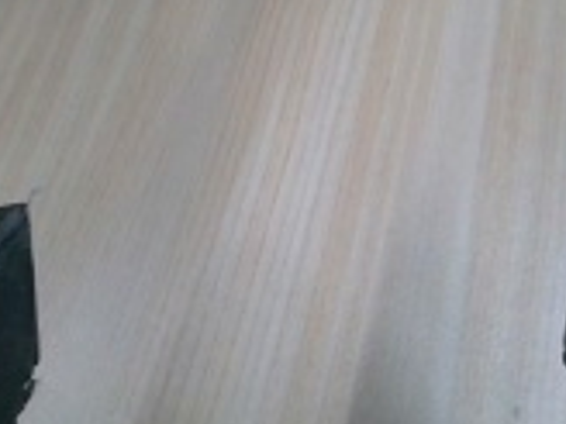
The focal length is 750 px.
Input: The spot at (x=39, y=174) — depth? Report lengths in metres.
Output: I'd say 0.153 metres.
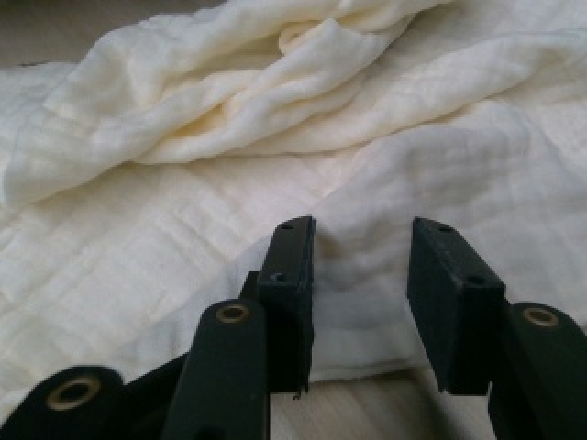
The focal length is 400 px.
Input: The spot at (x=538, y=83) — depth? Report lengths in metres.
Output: I'd say 0.133 metres.
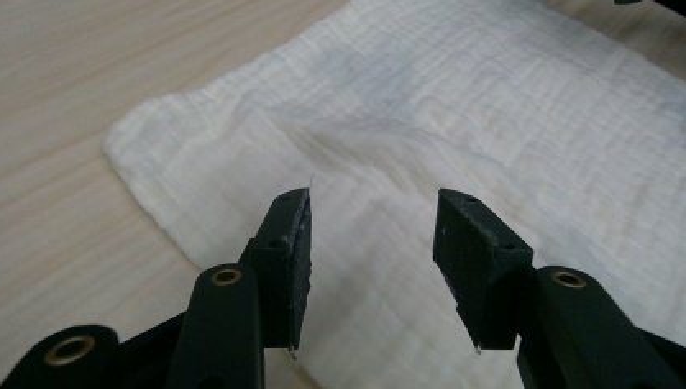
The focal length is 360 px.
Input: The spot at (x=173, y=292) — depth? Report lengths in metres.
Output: I'd say 0.138 metres.
